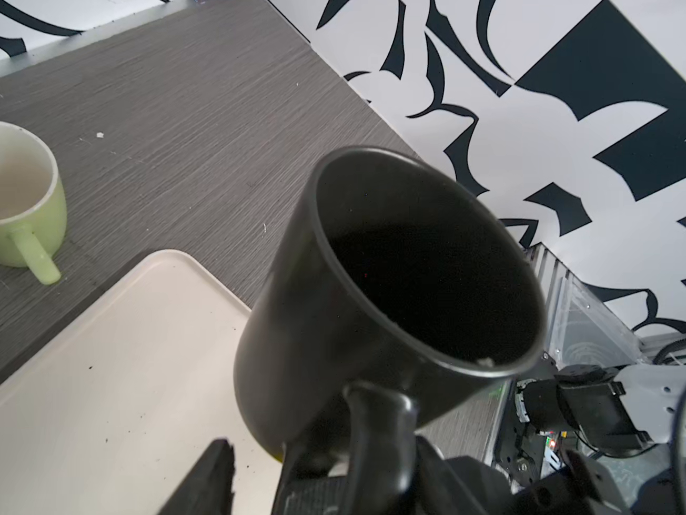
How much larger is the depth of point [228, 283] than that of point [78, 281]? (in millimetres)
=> 72 mm.
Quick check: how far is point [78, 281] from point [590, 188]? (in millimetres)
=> 740 mm.
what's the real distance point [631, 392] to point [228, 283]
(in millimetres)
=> 449 mm.
